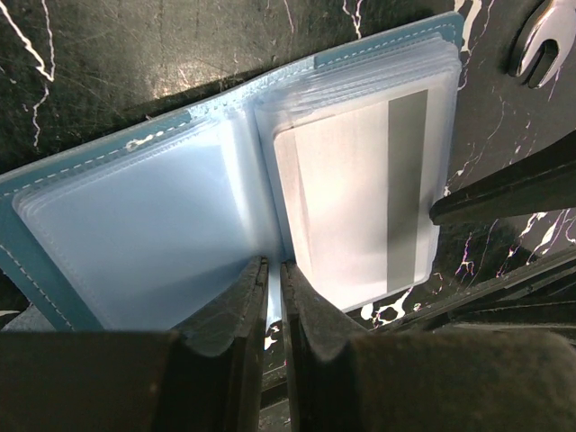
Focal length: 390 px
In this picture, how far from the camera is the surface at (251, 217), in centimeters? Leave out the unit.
12.7
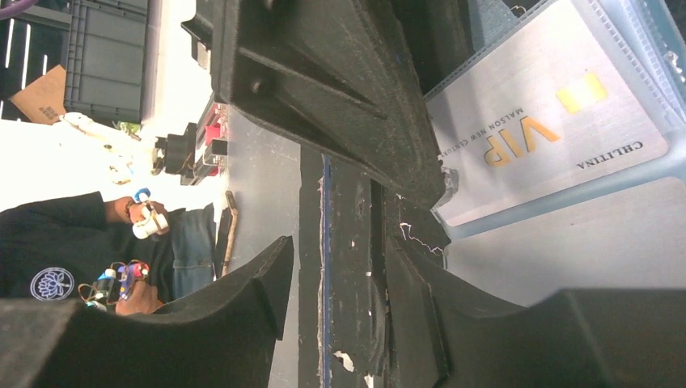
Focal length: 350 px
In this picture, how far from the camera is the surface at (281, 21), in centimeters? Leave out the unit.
11.1
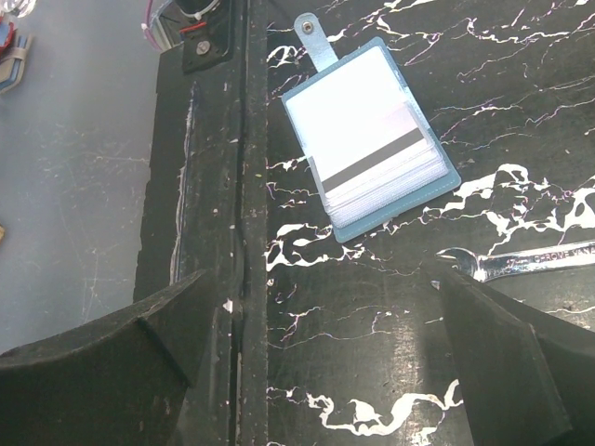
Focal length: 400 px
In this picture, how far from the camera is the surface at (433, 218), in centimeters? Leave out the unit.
29.2
